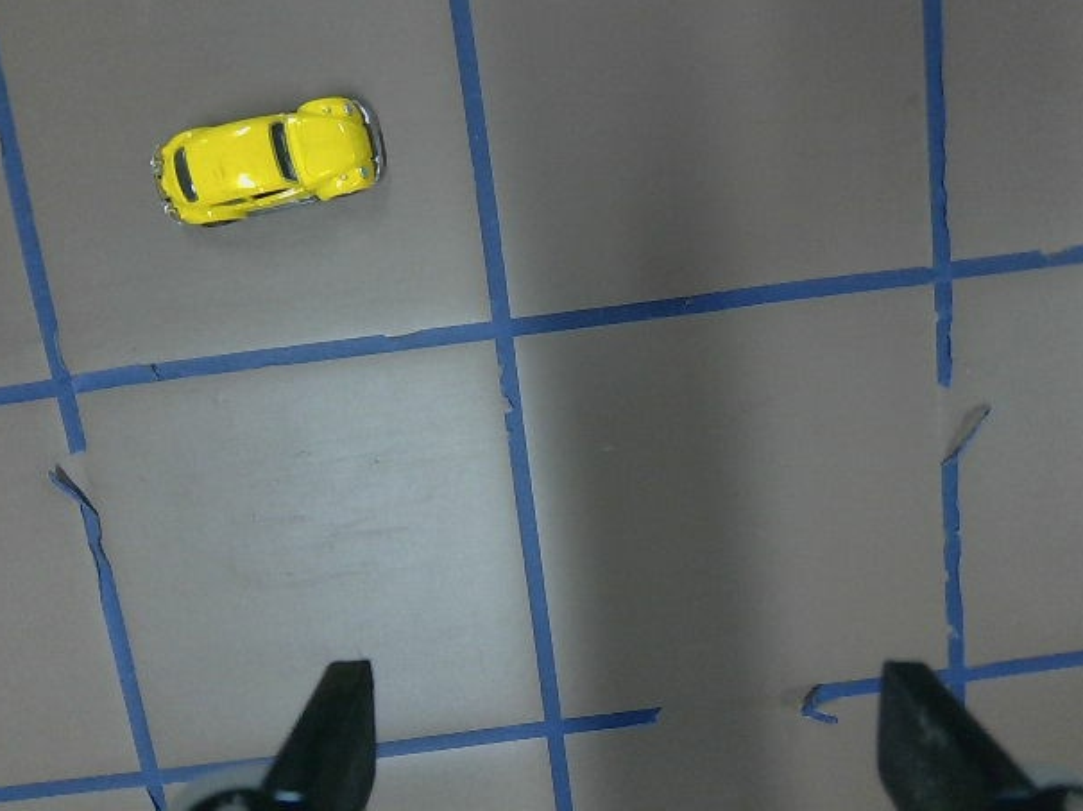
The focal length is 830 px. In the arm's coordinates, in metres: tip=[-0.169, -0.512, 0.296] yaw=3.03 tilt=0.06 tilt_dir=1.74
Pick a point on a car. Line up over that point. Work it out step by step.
Car: pixel (222, 174)
Where the gripper would land: (569, 397)
Gap right in the image: about -0.169 m
Gap up in the image: about 0.120 m
Image right, in the arm's axes = (cos(yaw), sin(yaw)) = (cos(3.03), sin(3.03)) = (-0.994, 0.111)
Image up, in the arm's axes = (-sin(yaw), cos(yaw)) = (-0.111, -0.994)
Move = gap right * image right + gap up * image up = -0.169 * (-0.994, 0.111) + 0.120 * (-0.111, -0.994) = (0.155, -0.138) m
New position = tip + move = (-0.169, -0.512) + (0.155, -0.138) = (-0.014, -0.650) m
Length of the move = sqrt(0.155^2 + (-0.138)^2) = 0.208 m
Lined up already (within 0.02 m)? 0.208 >= 0.02, so no
